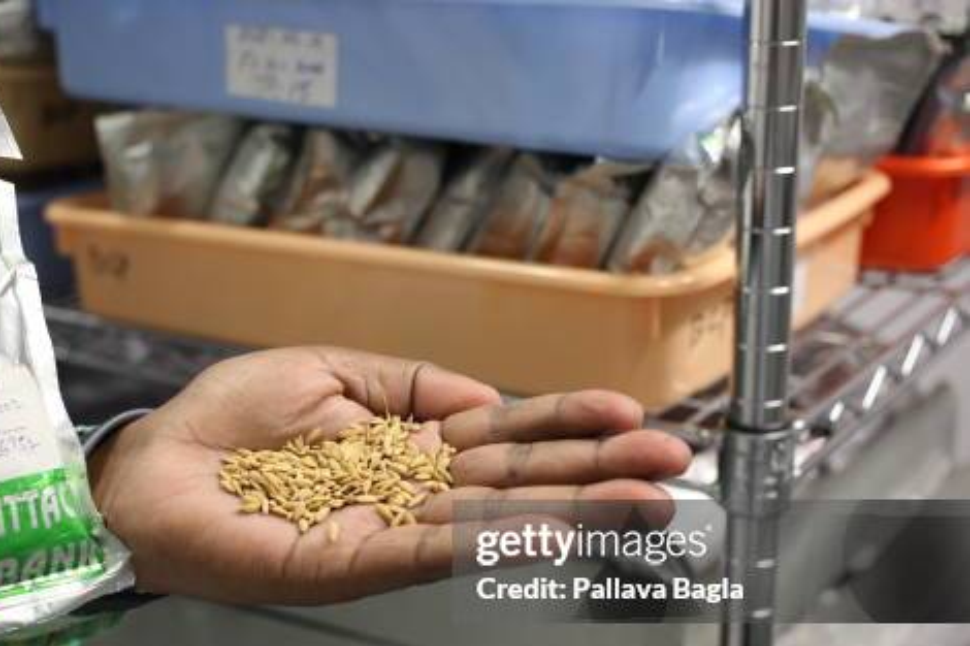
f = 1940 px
Tell me how far into the scene the pile of rice seeds at pixel x=341, y=475 sits, measured from the camera.

Roughly 0.623 m.

what length is the pile of rice seeds at pixel x=341, y=475

Roughly 0.074 m.

